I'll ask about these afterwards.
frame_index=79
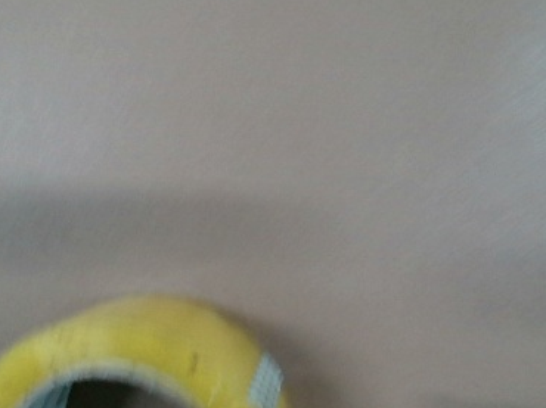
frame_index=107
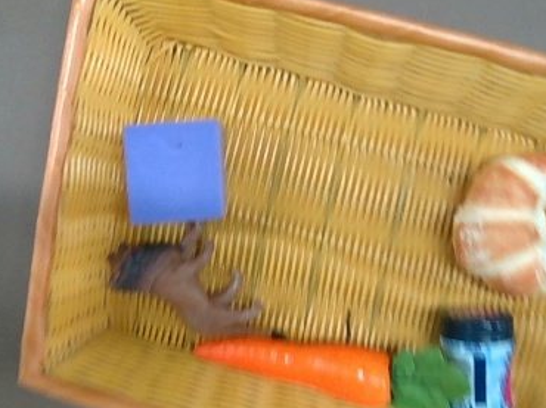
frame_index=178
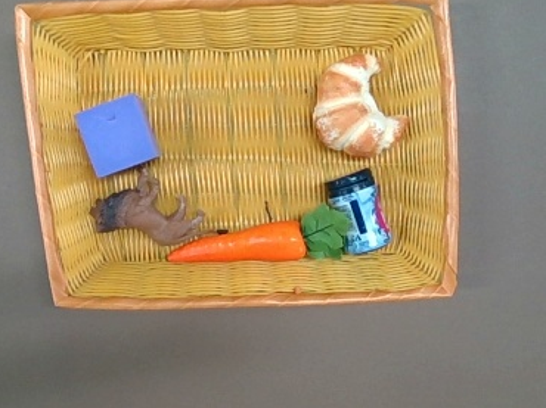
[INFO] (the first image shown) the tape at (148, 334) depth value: 6.5 inches
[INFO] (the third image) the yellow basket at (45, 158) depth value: 20.9 inches
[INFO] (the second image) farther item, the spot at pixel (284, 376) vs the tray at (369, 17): the spot at pixel (284, 376)
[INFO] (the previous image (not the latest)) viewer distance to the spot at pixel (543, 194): 14.8 inches
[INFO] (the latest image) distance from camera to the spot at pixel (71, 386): 23.9 inches
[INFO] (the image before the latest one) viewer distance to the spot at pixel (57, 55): 16.6 inches
